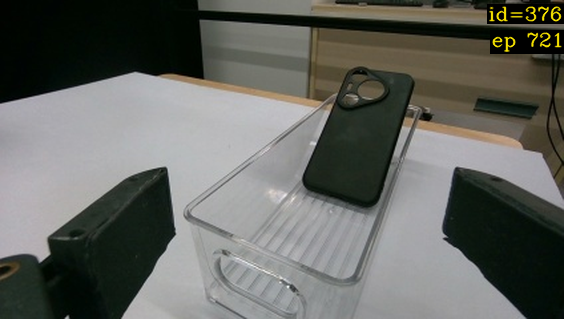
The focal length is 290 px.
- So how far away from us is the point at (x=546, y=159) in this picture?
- 132.4 cm.
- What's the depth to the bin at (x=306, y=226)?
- 25.1 cm.
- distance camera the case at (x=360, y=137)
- 29.8 cm.
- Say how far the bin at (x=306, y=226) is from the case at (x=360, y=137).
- 11.1 cm.
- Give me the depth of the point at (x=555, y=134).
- 119.6 cm.
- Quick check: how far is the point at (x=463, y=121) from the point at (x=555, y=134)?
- 33.3 cm.
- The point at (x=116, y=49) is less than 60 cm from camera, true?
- No.
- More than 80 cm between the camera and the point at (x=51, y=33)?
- Yes.
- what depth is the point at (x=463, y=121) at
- 134.0 cm.
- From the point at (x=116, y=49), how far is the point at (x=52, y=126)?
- 123.0 cm.
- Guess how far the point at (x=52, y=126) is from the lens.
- 42.9 cm.
